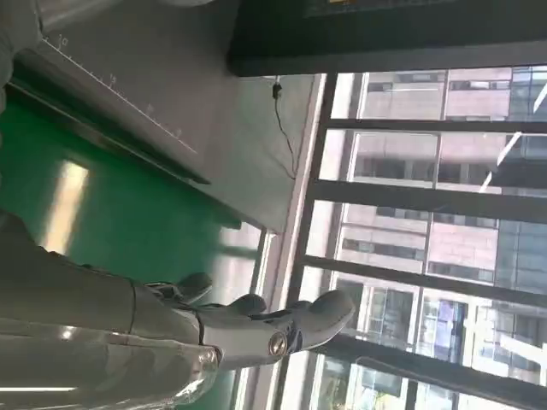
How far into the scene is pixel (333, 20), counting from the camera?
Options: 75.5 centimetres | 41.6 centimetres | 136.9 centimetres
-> 41.6 centimetres
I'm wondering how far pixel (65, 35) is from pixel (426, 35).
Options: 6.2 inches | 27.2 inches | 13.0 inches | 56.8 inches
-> 13.0 inches
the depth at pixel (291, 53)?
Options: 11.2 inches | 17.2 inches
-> 17.2 inches
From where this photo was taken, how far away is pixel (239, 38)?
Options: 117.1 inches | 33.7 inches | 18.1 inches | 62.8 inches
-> 18.1 inches
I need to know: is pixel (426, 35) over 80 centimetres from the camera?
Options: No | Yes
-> No
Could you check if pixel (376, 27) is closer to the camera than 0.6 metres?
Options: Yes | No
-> Yes
